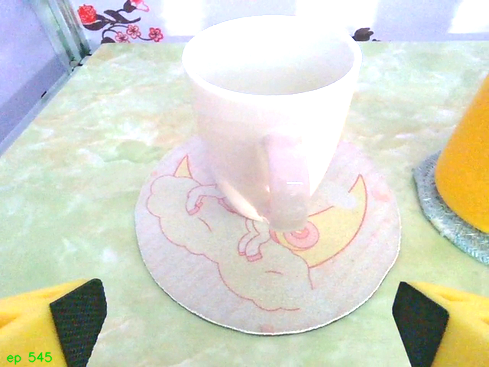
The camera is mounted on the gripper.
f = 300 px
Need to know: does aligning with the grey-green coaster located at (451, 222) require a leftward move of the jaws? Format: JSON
{"value": false}
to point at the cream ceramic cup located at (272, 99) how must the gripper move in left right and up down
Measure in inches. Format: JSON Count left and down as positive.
{"left_in": -0.3, "down_in": -1.8}
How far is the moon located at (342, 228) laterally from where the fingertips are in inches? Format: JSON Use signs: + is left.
{"left_in": -2.4}
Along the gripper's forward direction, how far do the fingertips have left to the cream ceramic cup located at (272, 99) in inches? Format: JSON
{"value_in": 1.7}
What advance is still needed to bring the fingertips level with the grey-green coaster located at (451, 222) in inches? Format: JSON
{"value_in": 3.4}
